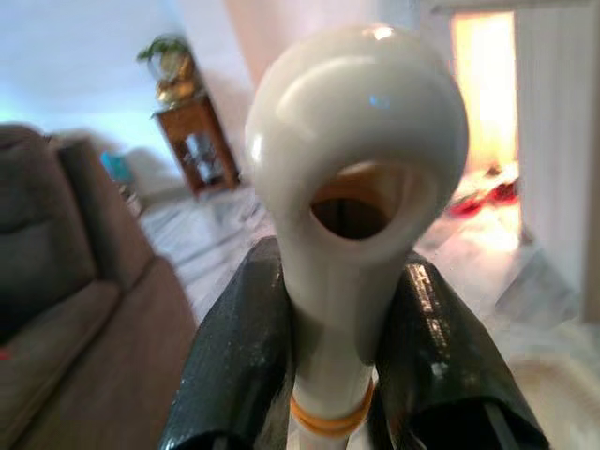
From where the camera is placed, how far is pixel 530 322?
1057 mm

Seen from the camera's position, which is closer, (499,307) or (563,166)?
(563,166)

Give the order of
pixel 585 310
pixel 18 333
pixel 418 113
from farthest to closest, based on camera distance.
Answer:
pixel 585 310 → pixel 18 333 → pixel 418 113

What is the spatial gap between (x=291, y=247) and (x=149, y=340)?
1.011m

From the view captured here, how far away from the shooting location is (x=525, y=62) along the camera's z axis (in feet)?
3.425

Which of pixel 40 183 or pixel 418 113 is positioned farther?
pixel 40 183

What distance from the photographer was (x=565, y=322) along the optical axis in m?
1.019

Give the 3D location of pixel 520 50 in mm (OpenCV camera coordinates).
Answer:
(597, -480, 1058)

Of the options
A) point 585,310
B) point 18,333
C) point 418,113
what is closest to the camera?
point 418,113

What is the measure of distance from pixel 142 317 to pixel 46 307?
20.3 centimetres

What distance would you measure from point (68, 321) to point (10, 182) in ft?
1.011

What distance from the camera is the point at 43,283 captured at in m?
0.809

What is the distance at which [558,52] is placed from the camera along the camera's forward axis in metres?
0.862

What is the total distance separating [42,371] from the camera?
745 millimetres

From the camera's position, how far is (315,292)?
0.214 feet

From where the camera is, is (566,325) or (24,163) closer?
(24,163)

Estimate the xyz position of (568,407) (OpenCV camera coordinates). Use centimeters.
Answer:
(56.8, 39.7, 82.7)

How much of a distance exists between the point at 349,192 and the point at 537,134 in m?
1.191

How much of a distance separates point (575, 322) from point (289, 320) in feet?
3.967

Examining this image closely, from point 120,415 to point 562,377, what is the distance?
1.005m

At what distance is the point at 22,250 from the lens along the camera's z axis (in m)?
0.790

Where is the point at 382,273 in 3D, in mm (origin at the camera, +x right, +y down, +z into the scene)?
(13, 8, 62)

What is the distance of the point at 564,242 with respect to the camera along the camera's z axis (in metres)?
0.997
